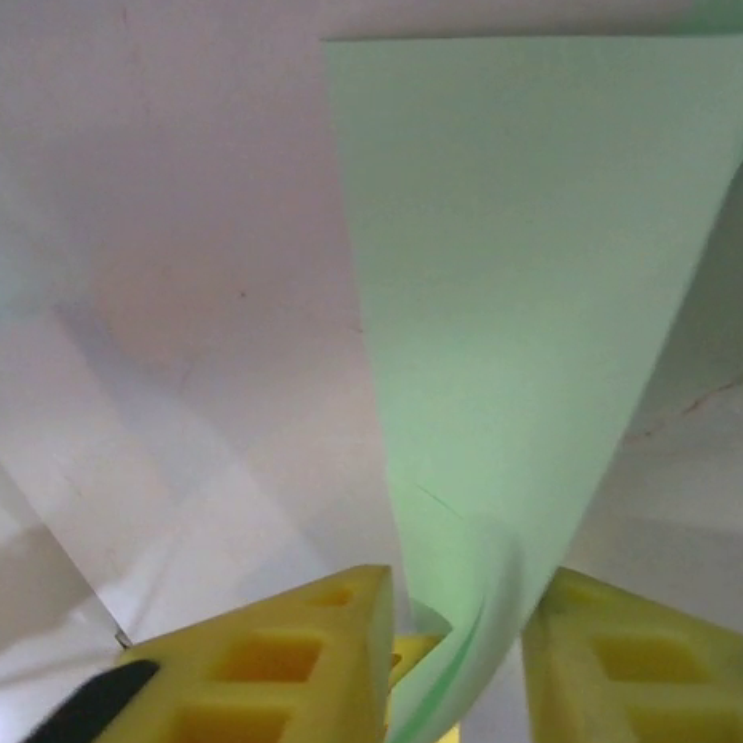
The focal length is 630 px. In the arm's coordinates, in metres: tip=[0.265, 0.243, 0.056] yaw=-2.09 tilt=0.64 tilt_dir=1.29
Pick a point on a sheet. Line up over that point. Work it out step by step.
Sheet: at (532, 259)
Spot straight below the gripper: (587, 441)
Offset right in the image ≈ -0.015 m
Offset up in the image ≈ 0.035 m
Image right, in the arm's axes = (cos(yaw), sin(yaw)) = (cos(-2.09), sin(-2.09)) = (-0.496, -0.868)
Image up, in the arm's axes = (-sin(yaw), cos(yaw)) = (0.868, -0.496)
Move = offset right × image right + offset up × image up = -0.015 × (-0.496, -0.868) + 0.035 × (0.868, -0.496) = (0.038, -0.004) m
Goal = tip + move = (0.265, 0.243) + (0.038, -0.004) = (0.303, 0.239) m
Length of the move = √(0.038² + (-0.004)²) = 0.038 m
Lined up before moving (within 0.02 m)? 0.038 ≥ 0.02, so no
